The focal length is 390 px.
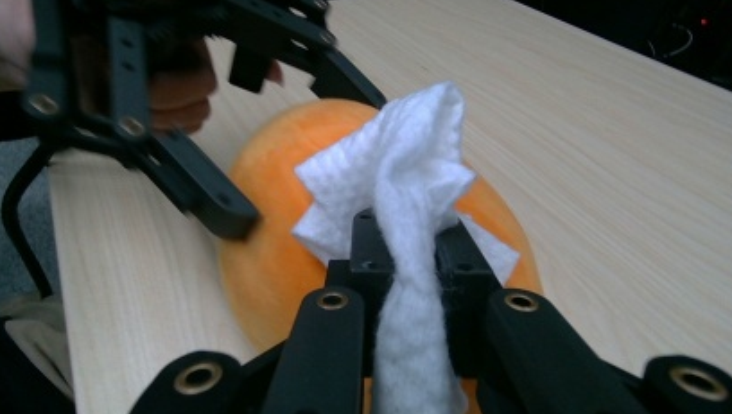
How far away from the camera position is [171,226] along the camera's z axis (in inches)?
9.77

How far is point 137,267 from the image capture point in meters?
0.225

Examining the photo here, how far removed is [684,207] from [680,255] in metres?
0.052

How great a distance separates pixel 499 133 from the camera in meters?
0.334

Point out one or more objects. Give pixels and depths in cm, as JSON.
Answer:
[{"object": "bunched white wipe", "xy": [415, 174], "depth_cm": 9.1}, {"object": "toy", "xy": [270, 244], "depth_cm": 11.0}]

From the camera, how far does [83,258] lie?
228mm

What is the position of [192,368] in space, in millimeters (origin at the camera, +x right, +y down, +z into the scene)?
(-25, 24, 57)

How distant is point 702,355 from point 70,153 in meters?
0.427

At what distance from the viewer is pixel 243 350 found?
0.193m

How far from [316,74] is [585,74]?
359 mm

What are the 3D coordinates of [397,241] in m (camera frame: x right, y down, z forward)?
(0.007, 0.007, 0.082)

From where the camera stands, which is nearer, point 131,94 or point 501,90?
point 131,94

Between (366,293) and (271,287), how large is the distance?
0.148 feet

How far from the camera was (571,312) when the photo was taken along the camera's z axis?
0.215 meters

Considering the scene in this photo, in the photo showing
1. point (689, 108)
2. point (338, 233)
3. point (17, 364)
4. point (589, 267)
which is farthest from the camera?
point (689, 108)

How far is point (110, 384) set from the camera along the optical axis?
7.06 inches

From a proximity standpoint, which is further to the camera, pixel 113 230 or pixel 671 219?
pixel 671 219

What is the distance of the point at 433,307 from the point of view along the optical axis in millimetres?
75
